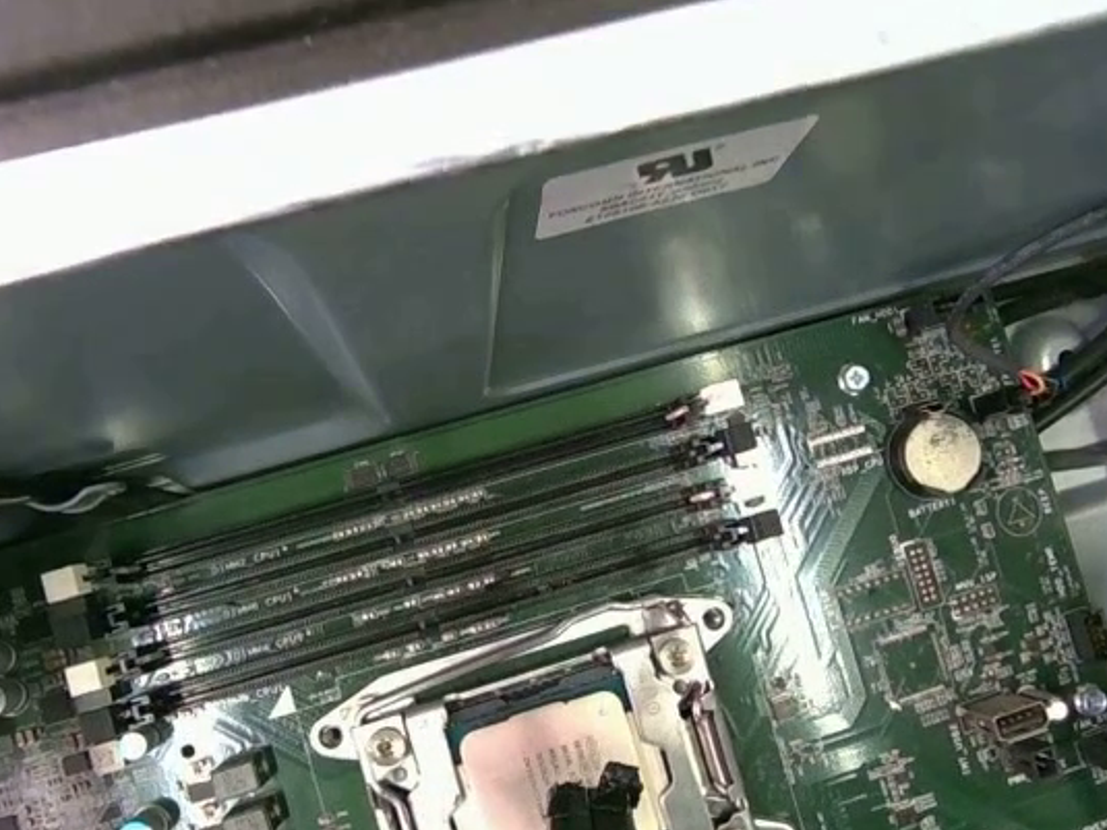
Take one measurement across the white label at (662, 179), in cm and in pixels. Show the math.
Physical size: about 3.0 cm
Edge pixels: (541, 210), (797, 145)
Size in the image = sqrt((797 - 541)^2 + (210 - 145)^2) = 264 px
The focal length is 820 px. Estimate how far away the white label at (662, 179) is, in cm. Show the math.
Distance = focal length * physical size / size in the image = 820 * 3.0 / 264 = 9.3 cm
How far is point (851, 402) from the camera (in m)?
0.208
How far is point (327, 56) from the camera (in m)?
0.048
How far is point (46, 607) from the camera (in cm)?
18.8
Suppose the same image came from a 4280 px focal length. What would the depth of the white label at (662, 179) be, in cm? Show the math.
Distance = focal length * physical size / size in the image = 4280 * 3.0 / 264 = 48.6 cm
